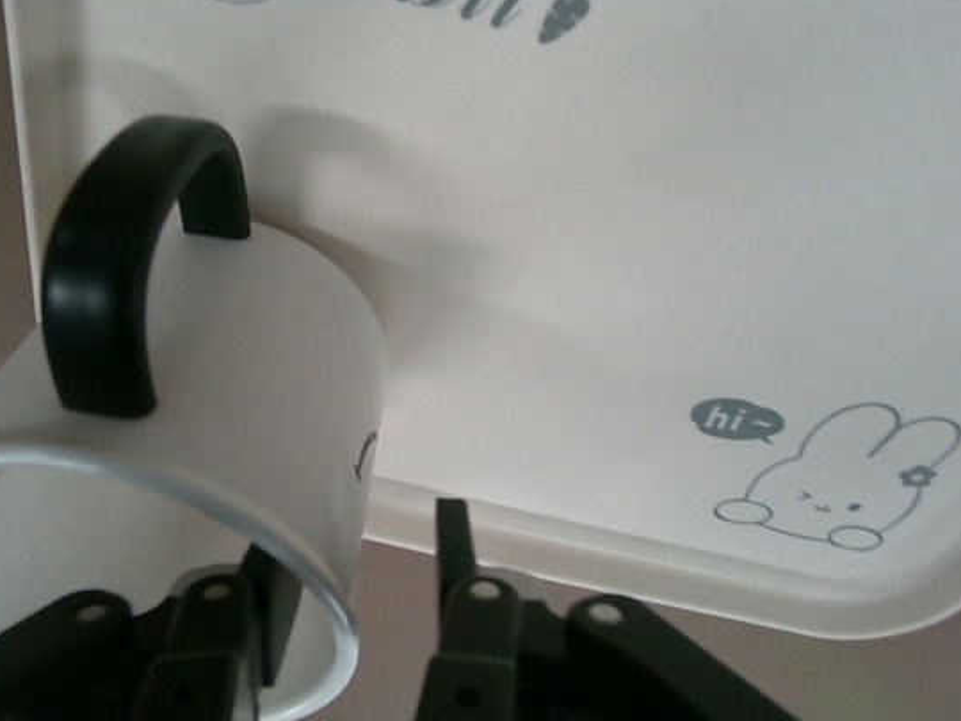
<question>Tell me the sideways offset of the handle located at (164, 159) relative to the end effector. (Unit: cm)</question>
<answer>Roughly 3.1 cm to the left.</answer>
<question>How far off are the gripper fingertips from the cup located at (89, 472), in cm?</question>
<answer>About 7.9 cm.</answer>
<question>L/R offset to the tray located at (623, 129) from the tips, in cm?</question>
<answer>Just about 5.8 cm to the right.</answer>
